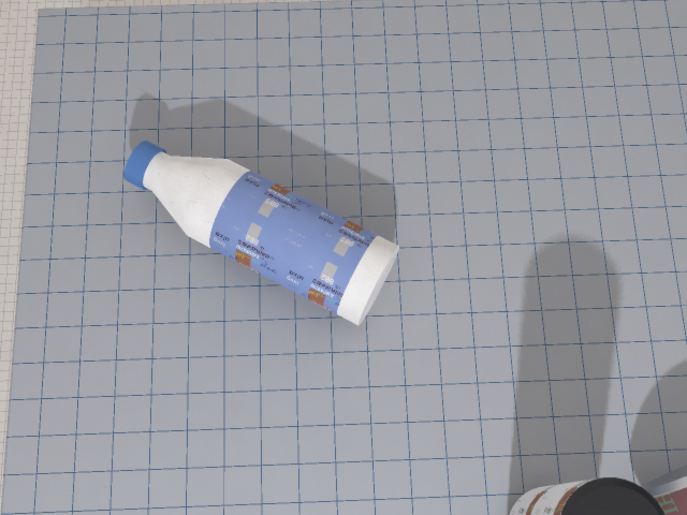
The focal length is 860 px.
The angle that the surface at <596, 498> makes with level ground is 0°.
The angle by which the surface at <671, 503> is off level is 50°.
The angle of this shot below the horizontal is 73°.
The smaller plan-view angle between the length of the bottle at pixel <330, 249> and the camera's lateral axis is 28°.
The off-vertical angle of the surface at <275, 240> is 66°.
